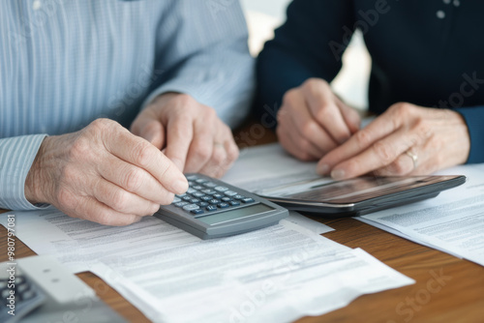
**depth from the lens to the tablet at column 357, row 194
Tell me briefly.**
Maybe 838 mm.

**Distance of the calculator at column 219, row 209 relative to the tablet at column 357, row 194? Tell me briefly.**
approx 136 mm

